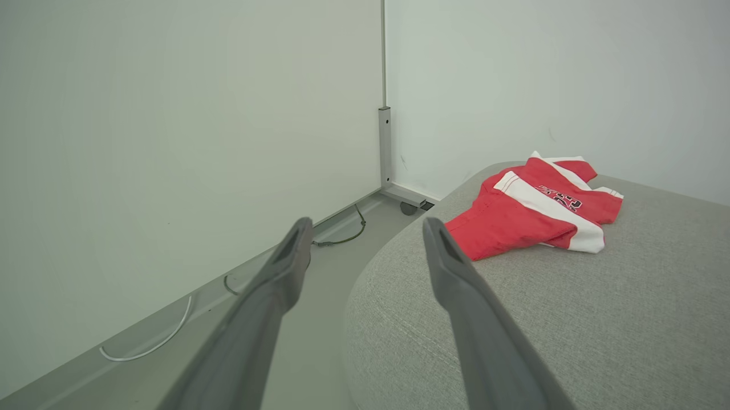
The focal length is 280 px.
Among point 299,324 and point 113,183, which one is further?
point 299,324

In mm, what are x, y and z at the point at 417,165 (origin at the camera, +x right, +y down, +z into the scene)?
(187, -103, 956)

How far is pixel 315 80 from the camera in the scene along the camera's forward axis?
0.72 meters

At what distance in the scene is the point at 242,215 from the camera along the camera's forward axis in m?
0.69

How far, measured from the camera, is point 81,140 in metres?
0.43

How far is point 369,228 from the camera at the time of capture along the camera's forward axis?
0.94 m

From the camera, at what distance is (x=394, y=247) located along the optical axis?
1.233 ft

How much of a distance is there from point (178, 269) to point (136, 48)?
44.3 centimetres

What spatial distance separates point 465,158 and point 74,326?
98.2cm

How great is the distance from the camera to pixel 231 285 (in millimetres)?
758

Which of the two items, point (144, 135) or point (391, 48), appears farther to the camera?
point (391, 48)

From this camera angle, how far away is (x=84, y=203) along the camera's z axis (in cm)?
46.1

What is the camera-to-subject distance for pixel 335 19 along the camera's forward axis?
70.2cm

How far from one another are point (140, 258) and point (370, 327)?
52.0 cm

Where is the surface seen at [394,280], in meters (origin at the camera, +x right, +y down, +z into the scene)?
(0.038, 0.101, 0.331)

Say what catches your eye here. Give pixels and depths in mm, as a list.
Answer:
- garment (536,207): 336 mm

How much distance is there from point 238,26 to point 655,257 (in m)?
0.75

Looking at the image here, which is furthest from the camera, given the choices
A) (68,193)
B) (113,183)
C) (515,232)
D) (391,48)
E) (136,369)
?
(391,48)
